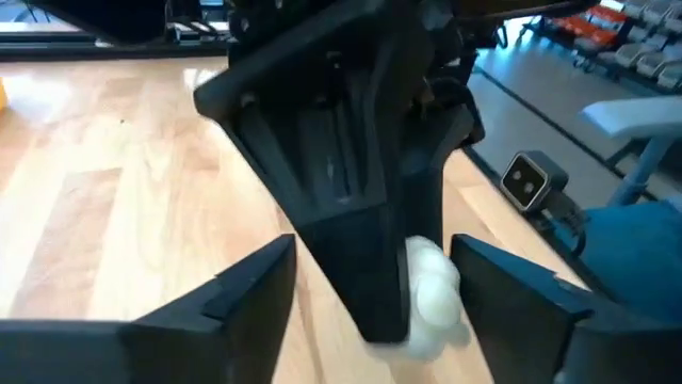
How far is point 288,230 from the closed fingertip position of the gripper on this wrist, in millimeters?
200

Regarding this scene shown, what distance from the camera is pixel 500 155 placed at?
1.905 m

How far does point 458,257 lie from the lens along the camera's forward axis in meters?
0.103

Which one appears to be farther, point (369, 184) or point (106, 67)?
point (106, 67)

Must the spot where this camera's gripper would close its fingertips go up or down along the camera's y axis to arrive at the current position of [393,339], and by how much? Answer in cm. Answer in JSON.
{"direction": "down", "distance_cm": 1.7}

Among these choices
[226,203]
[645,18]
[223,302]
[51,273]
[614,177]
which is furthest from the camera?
[645,18]

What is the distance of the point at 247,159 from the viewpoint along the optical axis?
95 mm

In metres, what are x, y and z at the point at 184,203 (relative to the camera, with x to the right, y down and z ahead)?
(-0.145, 0.007, 0.314)

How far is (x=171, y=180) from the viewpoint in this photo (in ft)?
1.102

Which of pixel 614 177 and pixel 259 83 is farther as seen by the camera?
pixel 614 177

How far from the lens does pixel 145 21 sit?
85mm

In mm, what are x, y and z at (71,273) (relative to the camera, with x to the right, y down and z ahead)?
(-200, 57, 252)

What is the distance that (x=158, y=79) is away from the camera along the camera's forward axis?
490 millimetres

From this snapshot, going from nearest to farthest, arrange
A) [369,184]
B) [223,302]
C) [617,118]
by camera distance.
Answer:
1. [223,302]
2. [369,184]
3. [617,118]

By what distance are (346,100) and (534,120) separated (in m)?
2.554

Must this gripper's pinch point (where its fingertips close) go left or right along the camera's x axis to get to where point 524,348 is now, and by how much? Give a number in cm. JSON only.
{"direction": "right", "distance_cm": 2.8}

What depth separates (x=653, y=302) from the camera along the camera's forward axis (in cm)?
52.2

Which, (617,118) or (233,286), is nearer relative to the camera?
(233,286)

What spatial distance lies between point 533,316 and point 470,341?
0.626 feet

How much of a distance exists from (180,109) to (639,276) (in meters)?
0.725

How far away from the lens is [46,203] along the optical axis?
0.300 metres

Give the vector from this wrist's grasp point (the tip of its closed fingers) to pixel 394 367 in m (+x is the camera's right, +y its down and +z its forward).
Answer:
(0.023, 0.092, 0.113)

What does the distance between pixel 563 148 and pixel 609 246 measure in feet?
5.655

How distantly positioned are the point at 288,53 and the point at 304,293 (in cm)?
21.0

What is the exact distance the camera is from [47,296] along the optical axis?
0.238 m

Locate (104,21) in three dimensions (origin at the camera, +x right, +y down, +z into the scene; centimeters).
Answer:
(-5.4, -3.9, 7.7)

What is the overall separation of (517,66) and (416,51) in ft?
11.163
